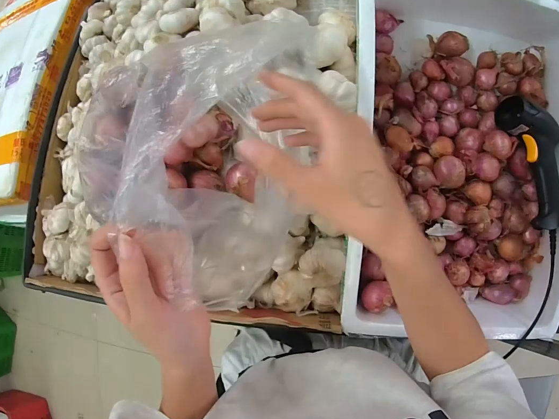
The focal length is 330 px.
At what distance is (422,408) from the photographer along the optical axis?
0.688 ft

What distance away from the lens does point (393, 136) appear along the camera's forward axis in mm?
368

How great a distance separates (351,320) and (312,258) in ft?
0.283

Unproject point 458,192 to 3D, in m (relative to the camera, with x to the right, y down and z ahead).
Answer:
(0.227, -0.028, 0.378)

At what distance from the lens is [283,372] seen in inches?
12.65

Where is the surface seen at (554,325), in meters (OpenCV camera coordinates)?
(0.342, 0.131, 0.283)

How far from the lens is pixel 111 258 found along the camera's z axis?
184 millimetres

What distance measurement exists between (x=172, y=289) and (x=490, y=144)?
372 millimetres

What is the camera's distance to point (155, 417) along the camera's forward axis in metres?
0.255

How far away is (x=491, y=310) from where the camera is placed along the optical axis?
0.354 m

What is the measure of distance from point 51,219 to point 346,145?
18.89 inches

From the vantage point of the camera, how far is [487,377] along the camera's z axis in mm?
220

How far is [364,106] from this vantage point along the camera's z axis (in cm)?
29.3

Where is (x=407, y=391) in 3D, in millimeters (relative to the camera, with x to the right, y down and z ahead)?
(111, 155, 238)

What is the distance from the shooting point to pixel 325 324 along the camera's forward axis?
0.358 m
